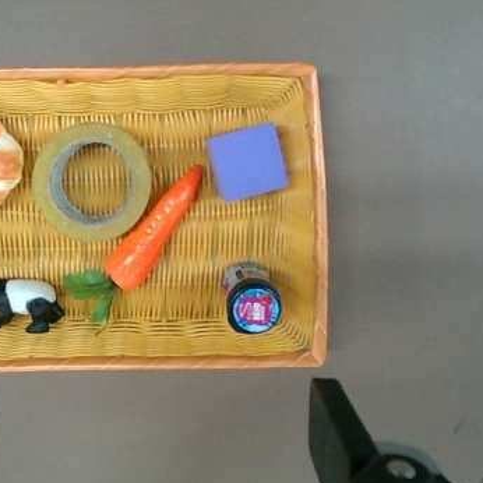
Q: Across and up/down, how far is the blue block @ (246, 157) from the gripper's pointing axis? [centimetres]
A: Right by 6.5 centimetres, then up by 7.7 centimetres
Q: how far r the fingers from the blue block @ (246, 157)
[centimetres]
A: Approx. 34.8 centimetres
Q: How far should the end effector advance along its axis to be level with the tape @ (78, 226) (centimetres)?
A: Approx. 34.5 centimetres
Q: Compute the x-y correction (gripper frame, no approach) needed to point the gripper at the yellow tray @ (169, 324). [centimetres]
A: Left by 0.6 centimetres, then down by 9.6 centimetres
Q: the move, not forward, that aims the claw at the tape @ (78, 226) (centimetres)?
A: Left by 8.9 centimetres, then up by 1.2 centimetres
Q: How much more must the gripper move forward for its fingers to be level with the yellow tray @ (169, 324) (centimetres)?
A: Approx. 39.0 centimetres
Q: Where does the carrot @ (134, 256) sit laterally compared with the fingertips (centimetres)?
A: Left by 3.9 centimetres
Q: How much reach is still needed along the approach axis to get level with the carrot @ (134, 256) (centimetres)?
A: Approx. 36.0 centimetres
